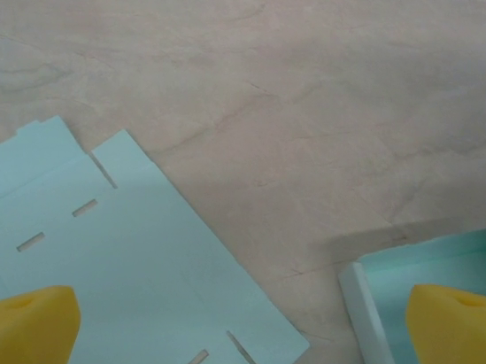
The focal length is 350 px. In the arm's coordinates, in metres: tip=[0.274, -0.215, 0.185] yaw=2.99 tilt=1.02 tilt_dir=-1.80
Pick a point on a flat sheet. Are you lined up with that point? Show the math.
Flat sheet: at (120, 260)
Spot straight below the gripper: (212, 356)
Offset right in the picture ≈ -0.071 m
Offset up in the picture ≈ 0.064 m
Picture right, in the arm's axes = (cos(yaw), sin(yaw)) = (cos(2.99), sin(2.99)) = (-0.989, 0.151)
Picture up, in the arm's axes = (-sin(yaw), cos(yaw)) = (-0.151, -0.989)
Move = offset right · picture right + offset up · picture up = -0.071 · (-0.989, 0.151) + 0.064 · (-0.151, -0.989) = (0.061, -0.074) m
New position = tip + move = (0.274, -0.215) + (0.061, -0.074) = (0.335, -0.289) m
Distance to move = √(0.061² + (-0.074)²) = 0.096 m
Lined up (within 0.02 m)? 0.096 ≥ 0.02, so no
